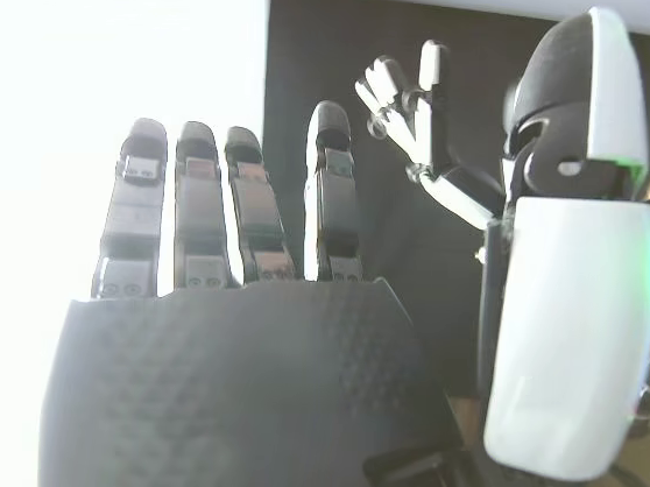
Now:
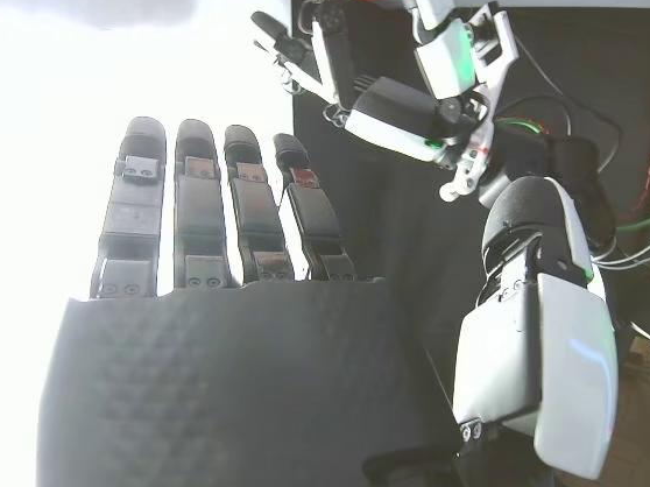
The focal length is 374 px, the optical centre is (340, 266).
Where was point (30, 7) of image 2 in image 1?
out of view
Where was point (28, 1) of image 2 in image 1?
out of view
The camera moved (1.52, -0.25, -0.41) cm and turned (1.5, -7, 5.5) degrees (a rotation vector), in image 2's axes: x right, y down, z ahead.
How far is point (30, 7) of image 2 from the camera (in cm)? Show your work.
Same point in image 1: out of view, so can't triangulate
Depth ≈ 33.8 cm
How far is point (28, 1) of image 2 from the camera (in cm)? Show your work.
Same point in image 1: out of view, so can't triangulate
Depth ≈ 33.5 cm
